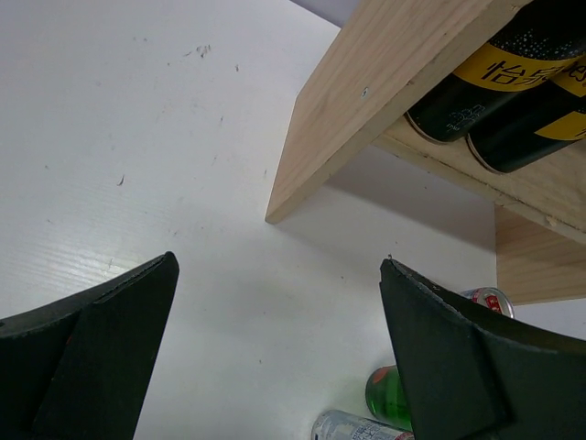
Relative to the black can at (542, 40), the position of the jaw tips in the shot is lower.
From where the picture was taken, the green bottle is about 37.8 cm away.
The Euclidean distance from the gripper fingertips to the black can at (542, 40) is 17.4 cm.
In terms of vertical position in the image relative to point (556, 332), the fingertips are further up.
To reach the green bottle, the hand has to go right.
